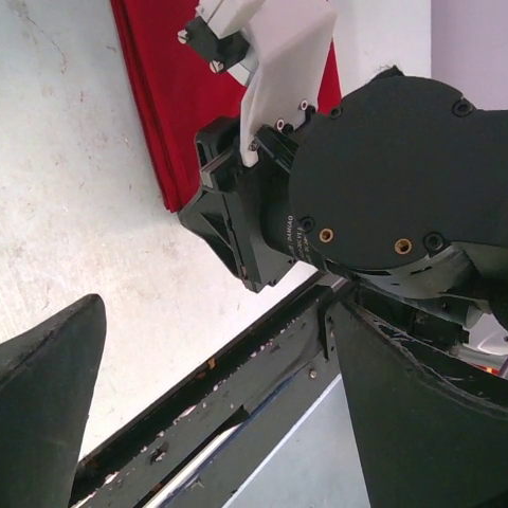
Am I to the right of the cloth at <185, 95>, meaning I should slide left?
yes
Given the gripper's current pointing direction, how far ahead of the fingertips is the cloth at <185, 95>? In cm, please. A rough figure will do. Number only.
21
